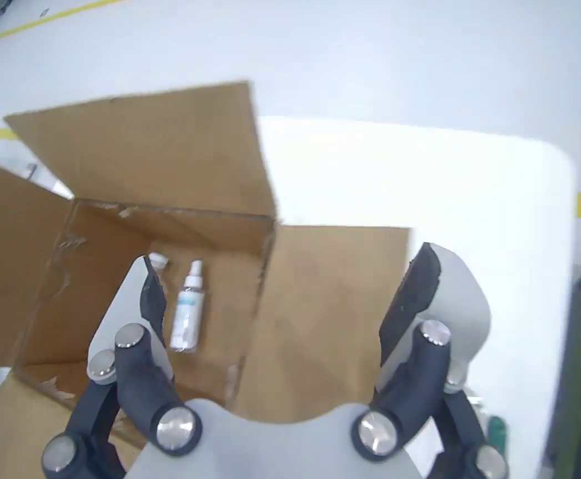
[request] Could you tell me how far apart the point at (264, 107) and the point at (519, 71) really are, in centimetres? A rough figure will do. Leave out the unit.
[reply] 112
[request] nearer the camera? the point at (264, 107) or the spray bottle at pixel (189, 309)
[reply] spray bottle at pixel (189, 309)
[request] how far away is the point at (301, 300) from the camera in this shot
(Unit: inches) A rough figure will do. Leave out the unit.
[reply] 9
